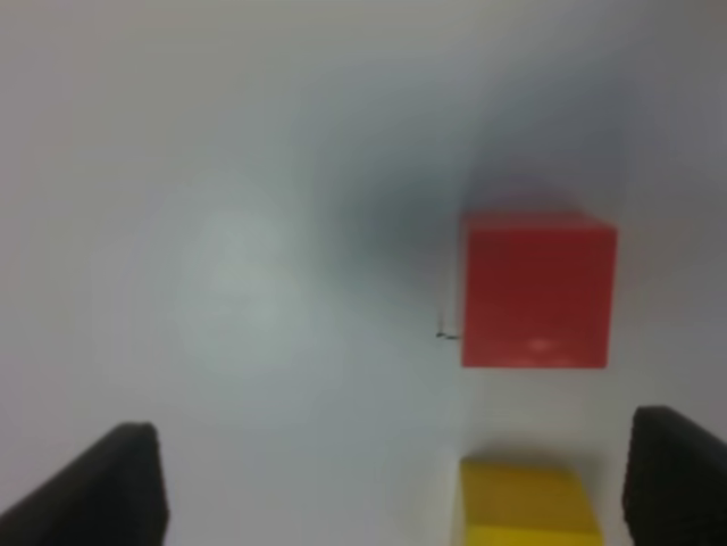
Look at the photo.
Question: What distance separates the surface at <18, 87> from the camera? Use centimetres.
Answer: 22.8

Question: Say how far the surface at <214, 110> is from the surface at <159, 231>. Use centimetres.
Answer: 4.5

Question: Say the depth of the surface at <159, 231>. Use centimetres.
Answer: 23.3

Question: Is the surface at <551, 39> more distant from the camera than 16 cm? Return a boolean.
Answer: true

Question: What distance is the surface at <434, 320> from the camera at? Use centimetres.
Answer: 22.9

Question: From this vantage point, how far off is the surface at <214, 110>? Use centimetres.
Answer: 22.3

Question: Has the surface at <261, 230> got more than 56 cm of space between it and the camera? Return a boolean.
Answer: false

